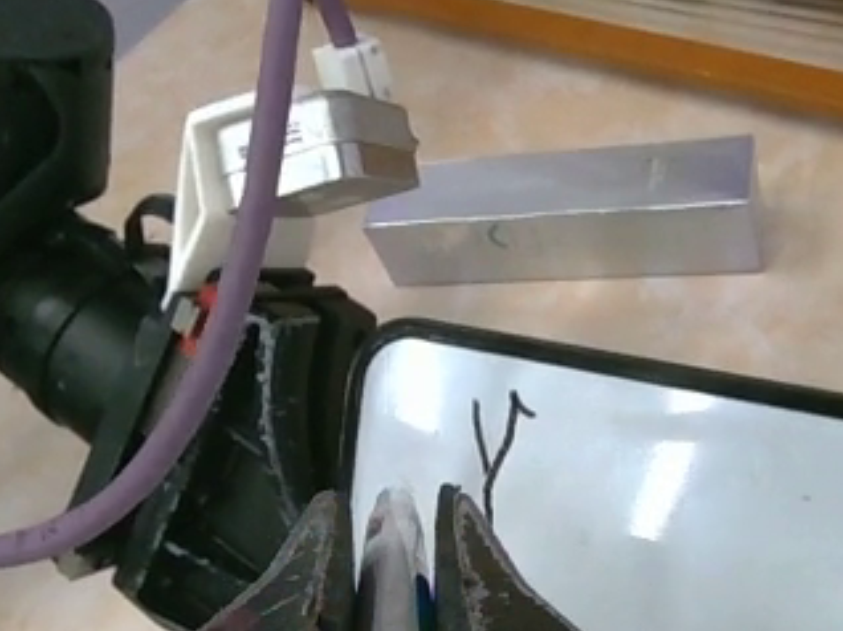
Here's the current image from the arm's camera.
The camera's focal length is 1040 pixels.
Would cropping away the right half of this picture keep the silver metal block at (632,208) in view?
No
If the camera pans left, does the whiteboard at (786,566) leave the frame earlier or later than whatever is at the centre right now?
Earlier
